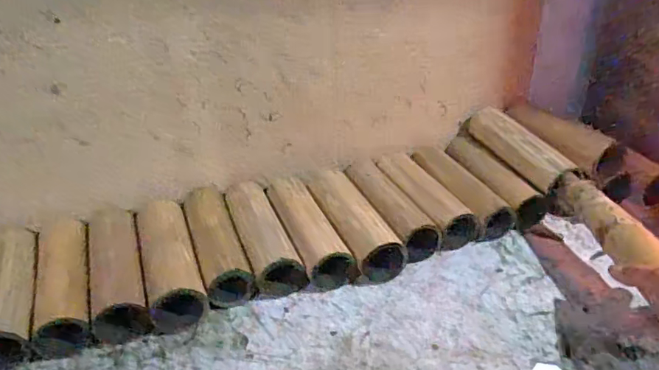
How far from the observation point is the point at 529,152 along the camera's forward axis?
66.8 centimetres

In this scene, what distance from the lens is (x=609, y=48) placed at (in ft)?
2.272

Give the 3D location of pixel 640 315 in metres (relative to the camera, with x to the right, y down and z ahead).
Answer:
(0.320, 0.135, 0.526)

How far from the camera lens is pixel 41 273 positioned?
1.765 feet

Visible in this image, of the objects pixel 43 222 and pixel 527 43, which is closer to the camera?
pixel 43 222

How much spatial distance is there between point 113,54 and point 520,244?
0.529m

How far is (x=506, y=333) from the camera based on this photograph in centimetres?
51.6

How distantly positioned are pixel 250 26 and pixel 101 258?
315 millimetres

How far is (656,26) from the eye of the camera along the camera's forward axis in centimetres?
64.2

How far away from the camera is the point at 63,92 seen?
1.887ft

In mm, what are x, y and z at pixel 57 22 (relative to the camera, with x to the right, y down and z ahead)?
(-285, -170, 534)

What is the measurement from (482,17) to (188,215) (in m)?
0.516

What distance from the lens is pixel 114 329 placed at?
0.514 meters

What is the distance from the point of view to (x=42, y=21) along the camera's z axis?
0.529 m

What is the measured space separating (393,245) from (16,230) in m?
0.434

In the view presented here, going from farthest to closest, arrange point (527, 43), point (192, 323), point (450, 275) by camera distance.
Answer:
point (527, 43) → point (450, 275) → point (192, 323)

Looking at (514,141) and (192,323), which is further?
(514,141)

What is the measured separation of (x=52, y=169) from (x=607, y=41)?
730mm

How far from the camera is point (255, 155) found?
0.668 metres

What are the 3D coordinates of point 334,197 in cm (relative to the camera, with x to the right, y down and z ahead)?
(0.6, 1.6, 64.9)

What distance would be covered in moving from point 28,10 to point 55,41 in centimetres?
3.8

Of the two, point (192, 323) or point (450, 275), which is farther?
point (450, 275)

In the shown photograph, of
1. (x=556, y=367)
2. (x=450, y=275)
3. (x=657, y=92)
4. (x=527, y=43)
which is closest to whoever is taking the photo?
(x=556, y=367)
